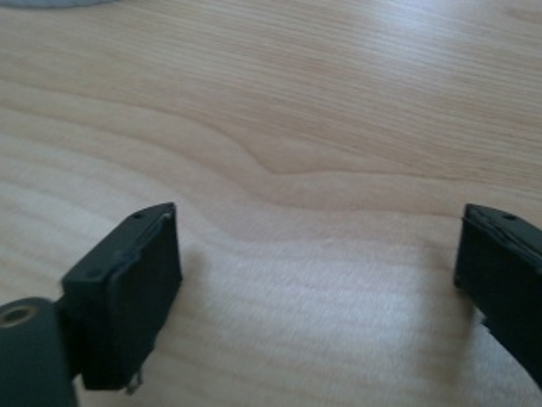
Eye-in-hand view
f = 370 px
Say whether the surface at (395, 31) sits closer to the lens than the surface at (205, 207) does.
1: Yes
2: No
Answer:
2: No
Checking: how far is the surface at (231, 319) from my camera right now?
1: 6in
2: 3in
3: 4in
4: 2in
Answer:
3: 4in
depth from camera for the surface at (492, 270)
1: 1in
2: 3in
3: 6in
Answer:
2: 3in
